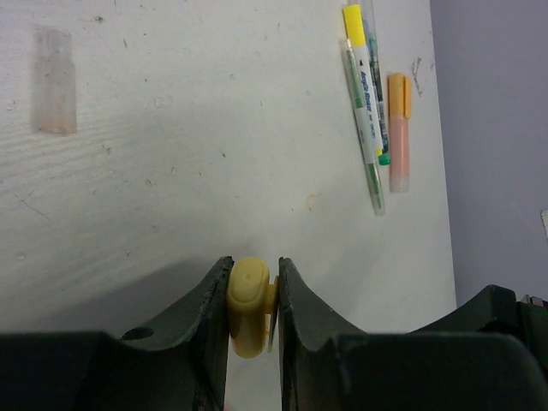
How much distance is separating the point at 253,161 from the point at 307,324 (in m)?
0.122

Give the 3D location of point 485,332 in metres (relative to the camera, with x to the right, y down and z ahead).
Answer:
(0.088, 0.053, 0.140)

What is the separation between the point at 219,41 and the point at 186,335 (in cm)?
14.7

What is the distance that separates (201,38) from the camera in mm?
158

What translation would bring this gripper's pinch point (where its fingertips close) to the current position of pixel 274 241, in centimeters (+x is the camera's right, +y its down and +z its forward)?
(0.5, -0.4, 5.2)

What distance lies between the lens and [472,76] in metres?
0.483

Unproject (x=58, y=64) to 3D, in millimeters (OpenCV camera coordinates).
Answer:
(-76, -49, 113)

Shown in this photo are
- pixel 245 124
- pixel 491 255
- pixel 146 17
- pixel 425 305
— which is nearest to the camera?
pixel 146 17

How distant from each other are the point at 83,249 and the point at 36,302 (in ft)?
0.071

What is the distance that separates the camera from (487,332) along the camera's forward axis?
0.459 ft

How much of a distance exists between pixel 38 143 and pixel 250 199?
0.327 feet

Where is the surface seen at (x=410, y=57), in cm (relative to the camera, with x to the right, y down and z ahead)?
(15.2, -17.4, 38.3)

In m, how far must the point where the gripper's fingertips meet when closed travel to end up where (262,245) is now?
0.044

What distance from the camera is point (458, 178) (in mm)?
540

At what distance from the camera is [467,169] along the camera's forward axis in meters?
0.528

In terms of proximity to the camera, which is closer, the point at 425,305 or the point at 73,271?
the point at 73,271

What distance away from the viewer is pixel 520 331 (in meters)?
0.135

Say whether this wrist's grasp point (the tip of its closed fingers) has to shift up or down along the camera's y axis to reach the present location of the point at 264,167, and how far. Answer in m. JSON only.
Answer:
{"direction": "up", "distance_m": 0.048}

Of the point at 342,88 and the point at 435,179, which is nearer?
the point at 342,88

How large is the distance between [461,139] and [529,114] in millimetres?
90

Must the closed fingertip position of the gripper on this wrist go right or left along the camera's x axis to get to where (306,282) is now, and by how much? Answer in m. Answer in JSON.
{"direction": "right", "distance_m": 0.027}

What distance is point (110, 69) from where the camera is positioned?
12.6 centimetres

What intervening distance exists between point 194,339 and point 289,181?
0.150 m

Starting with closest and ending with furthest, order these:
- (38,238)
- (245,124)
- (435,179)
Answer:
(38,238)
(245,124)
(435,179)

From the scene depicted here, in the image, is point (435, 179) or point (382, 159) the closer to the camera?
point (382, 159)

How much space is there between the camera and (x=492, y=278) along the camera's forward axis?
56.1cm

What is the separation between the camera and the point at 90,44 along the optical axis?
0.396 feet
